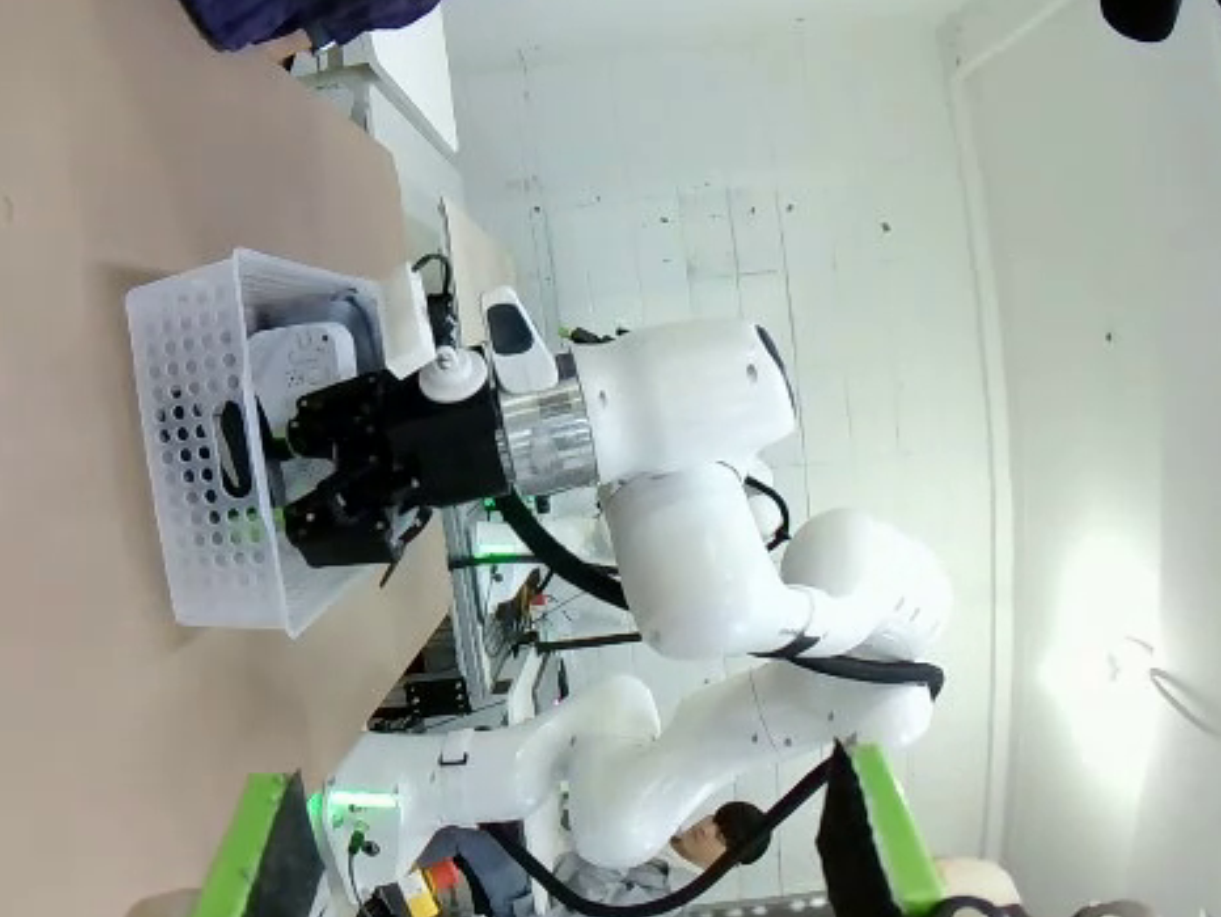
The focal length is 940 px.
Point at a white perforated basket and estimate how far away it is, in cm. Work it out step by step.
Pixel: (237, 572)
Opposite edges: (244, 626), (252, 251)
Size in the image = sqrt((252 - 244)**2 + (626 - 251)**2) = 375 px
Real size ~ 21.3 cm
Distance = focal length * real size / size in the image = 940 * 21.3 / 375 = 53.4 cm
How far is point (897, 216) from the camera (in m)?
3.682
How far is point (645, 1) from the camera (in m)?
3.442
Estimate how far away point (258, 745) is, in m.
0.628
